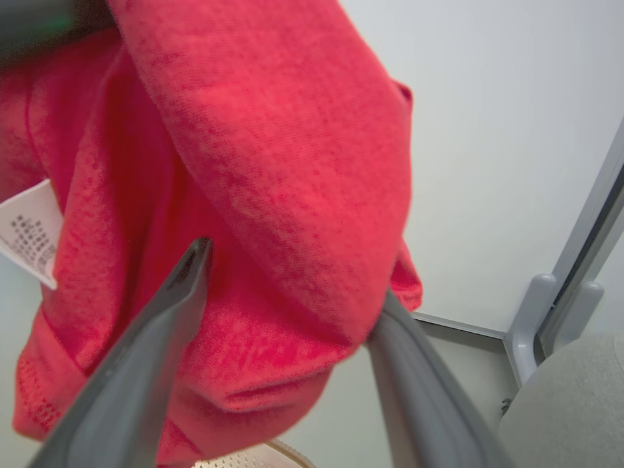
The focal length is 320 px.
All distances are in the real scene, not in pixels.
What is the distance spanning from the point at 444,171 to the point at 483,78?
161 millimetres

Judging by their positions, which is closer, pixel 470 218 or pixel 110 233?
pixel 110 233

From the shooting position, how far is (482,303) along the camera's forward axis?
28.04 inches

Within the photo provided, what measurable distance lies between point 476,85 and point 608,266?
41.5 centimetres

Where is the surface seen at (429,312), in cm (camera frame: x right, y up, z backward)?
(26.8, -18.0, -75.7)

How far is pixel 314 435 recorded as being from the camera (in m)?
0.570

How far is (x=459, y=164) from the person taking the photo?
596 millimetres

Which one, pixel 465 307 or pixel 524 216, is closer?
pixel 524 216

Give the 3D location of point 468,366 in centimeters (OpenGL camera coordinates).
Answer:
(34.7, -29.7, -73.9)

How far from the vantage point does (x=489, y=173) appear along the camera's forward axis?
1.932ft

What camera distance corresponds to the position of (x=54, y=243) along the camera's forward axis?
0.083 metres

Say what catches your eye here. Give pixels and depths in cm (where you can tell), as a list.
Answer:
- white care label [25,236]: 7.7 cm
- garment [268,149]

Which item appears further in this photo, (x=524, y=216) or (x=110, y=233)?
(x=524, y=216)

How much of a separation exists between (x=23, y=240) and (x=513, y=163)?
2.174ft

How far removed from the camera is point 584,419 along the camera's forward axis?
322 mm

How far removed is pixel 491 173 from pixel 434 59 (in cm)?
22.1

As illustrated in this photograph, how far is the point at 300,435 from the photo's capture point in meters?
0.565

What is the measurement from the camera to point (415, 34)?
52.0cm
